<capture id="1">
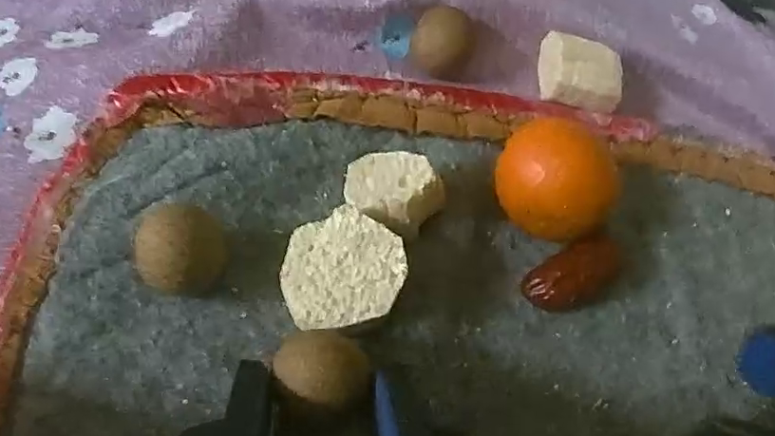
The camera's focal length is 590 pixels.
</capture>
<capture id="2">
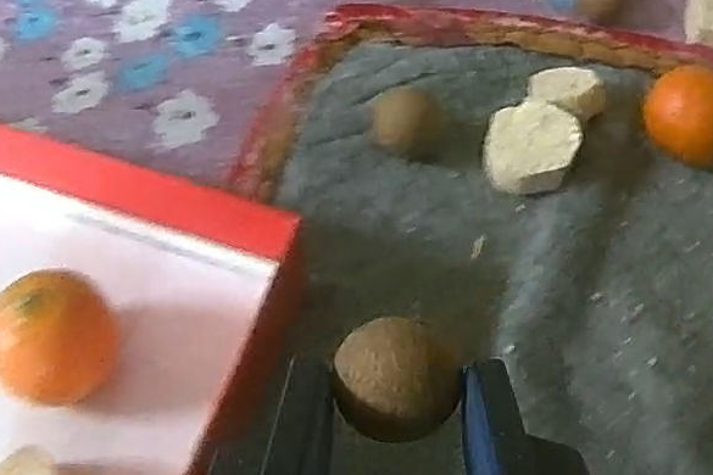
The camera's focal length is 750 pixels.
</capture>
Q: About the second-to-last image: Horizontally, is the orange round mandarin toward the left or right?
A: right
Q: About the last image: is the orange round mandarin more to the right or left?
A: left
